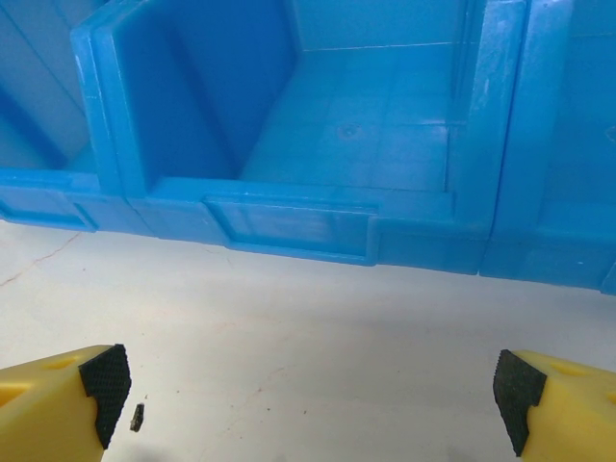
The point at 397,354 sits 0.158 meters from the camera.
Of the point at 307,392 and the point at 423,139, the lower depth value goes to the point at 307,392.
The vector from the point at 307,392 to the point at 517,264 has a length of 0.097 meters.
As the crow flies, the point at 198,199 to the point at 551,167 is 0.183 meters.
The point at 551,167 lies at roughly 0.201 meters from the camera.
